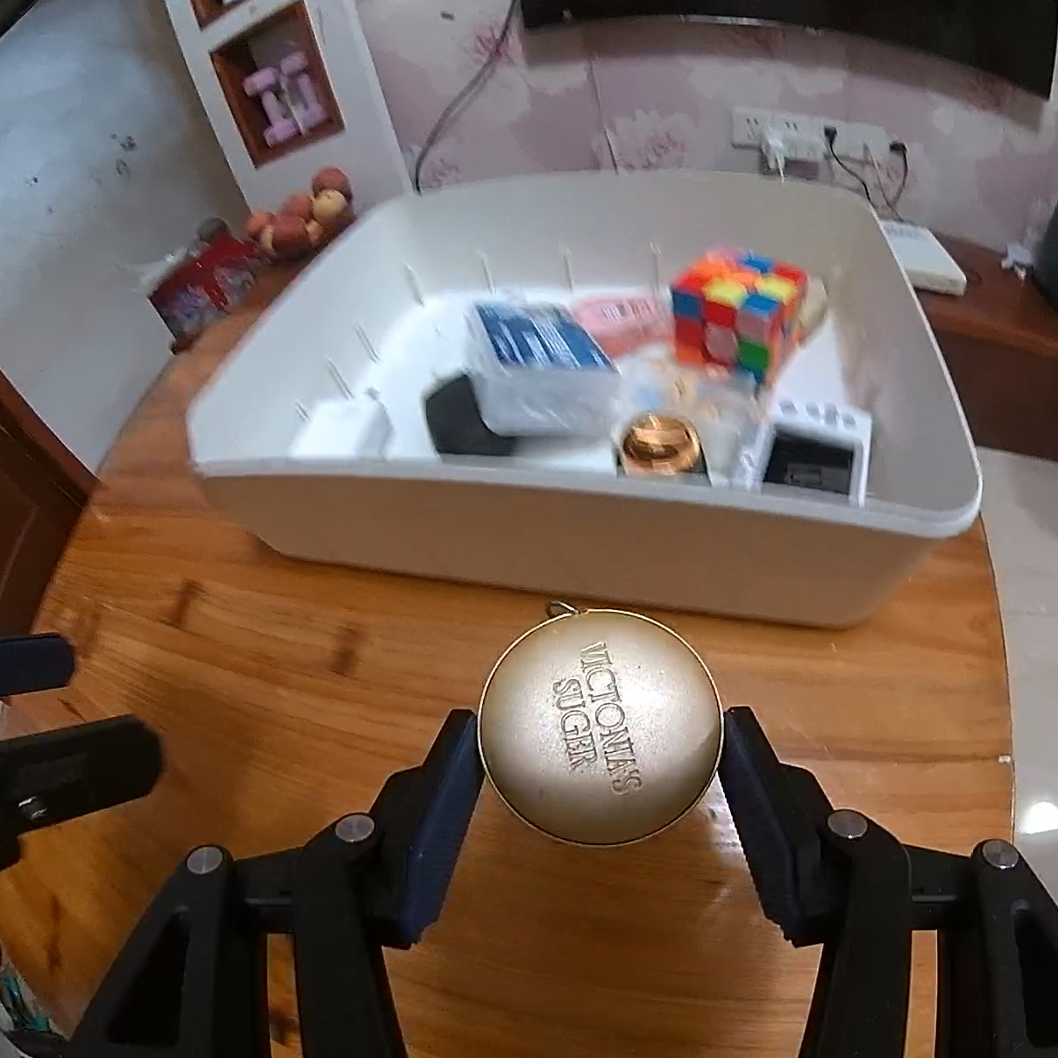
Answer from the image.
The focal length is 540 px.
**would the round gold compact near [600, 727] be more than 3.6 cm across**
Yes

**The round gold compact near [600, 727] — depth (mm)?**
Close to 104 mm.

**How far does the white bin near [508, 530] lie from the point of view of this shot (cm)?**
17.0 cm from the camera.

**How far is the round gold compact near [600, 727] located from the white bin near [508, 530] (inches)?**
Around 3.4 in.

